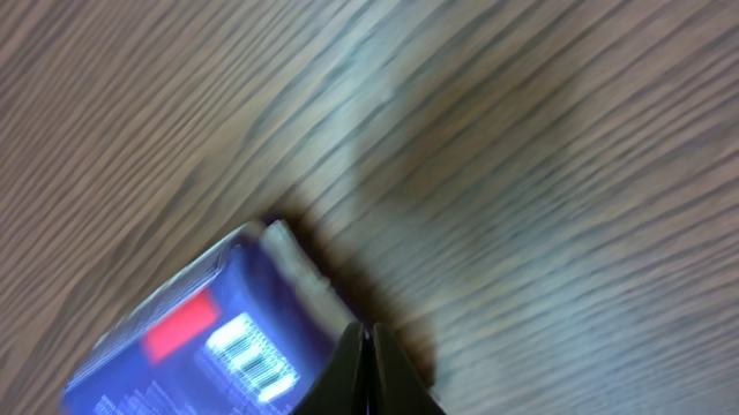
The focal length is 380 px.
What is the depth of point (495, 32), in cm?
14.0
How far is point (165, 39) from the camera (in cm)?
15.8
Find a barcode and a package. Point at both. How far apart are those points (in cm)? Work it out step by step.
Barcode: at (252, 361), depth ≈ 13.6 cm
Package: at (219, 349), depth ≈ 13.7 cm
Difference across the image ≈ 1.3 cm
Depth difference = 13.7 - 13.6 = 0.1 cm
Straight-line distance = sqrt(difference across the image^2 + depth difference^2) = sqrt(1.3^2 + 0.1^2) = 1.3 cm
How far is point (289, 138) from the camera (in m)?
0.164
